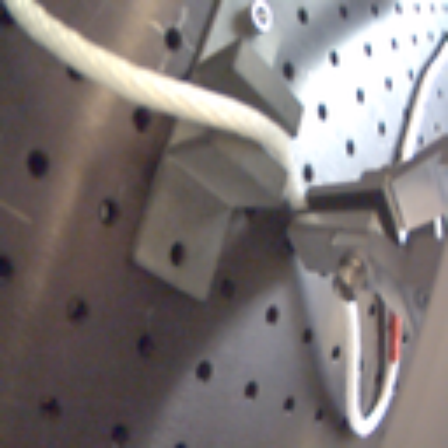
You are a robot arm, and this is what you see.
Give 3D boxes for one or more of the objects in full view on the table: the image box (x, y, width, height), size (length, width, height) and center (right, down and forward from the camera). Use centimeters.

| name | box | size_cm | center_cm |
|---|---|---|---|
| gray metal bracket | [133, 133, 154, 168] | [3.4, 2.9, 2.8] | [-0.6, -0.1, 11.2] |

